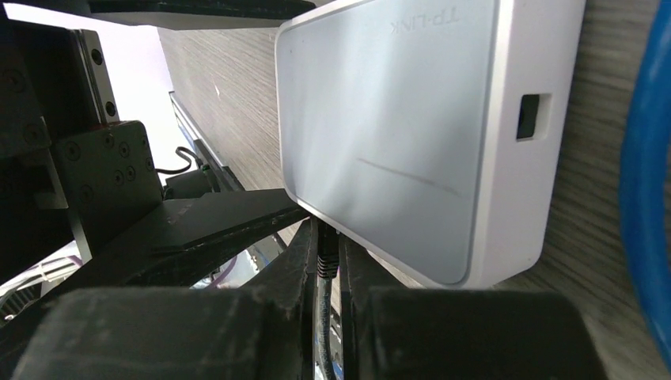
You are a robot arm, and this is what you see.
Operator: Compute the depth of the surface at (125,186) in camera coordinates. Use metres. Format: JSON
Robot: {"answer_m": 0.136}
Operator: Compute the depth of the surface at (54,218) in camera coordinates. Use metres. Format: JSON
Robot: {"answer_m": 0.117}
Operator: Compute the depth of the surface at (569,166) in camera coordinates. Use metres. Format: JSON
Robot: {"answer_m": 0.077}
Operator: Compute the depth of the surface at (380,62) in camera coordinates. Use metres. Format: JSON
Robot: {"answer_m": 0.082}
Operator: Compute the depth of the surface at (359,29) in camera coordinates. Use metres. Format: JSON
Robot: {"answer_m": 0.087}
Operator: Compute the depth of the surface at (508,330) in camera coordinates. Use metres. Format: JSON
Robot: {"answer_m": 0.031}
